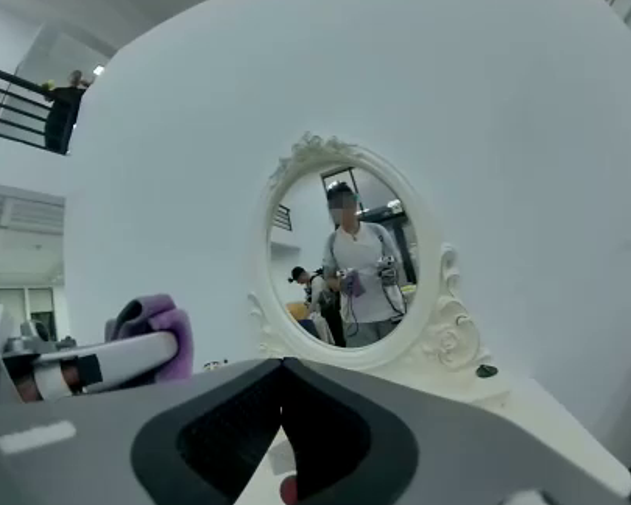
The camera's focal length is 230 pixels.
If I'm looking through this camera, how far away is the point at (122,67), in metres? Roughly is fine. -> Maybe 1.27 m.
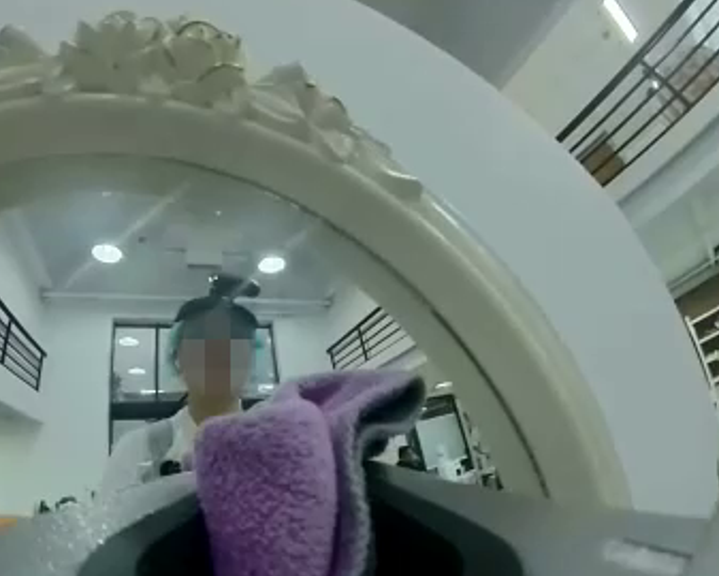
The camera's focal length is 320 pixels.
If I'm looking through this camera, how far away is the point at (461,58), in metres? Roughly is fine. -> Maybe 3.78 m.
